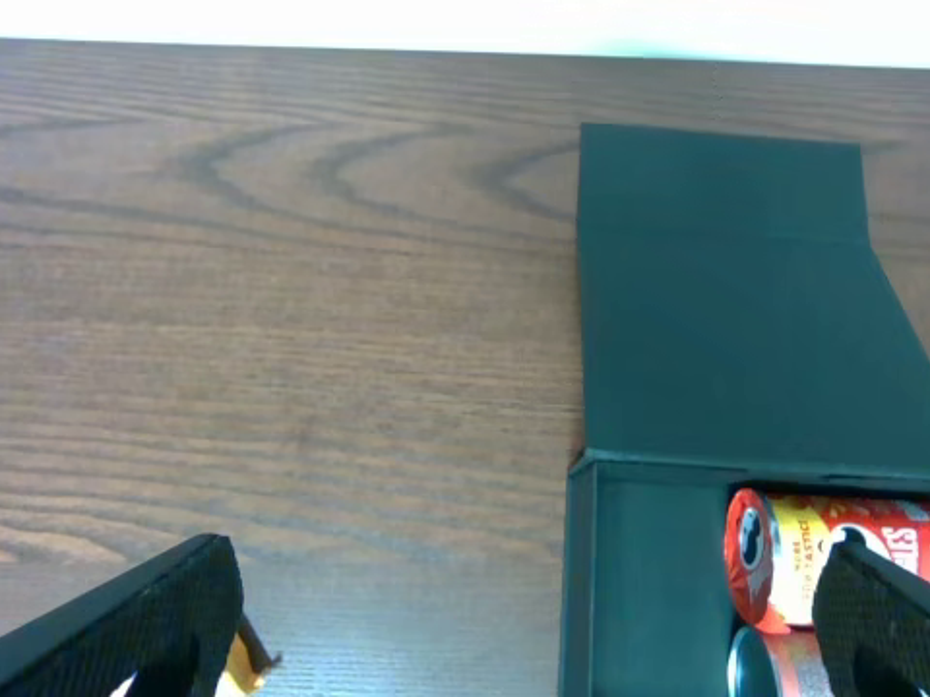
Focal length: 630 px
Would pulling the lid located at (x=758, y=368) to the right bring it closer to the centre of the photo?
No.
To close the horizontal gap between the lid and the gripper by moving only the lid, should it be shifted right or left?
Left.
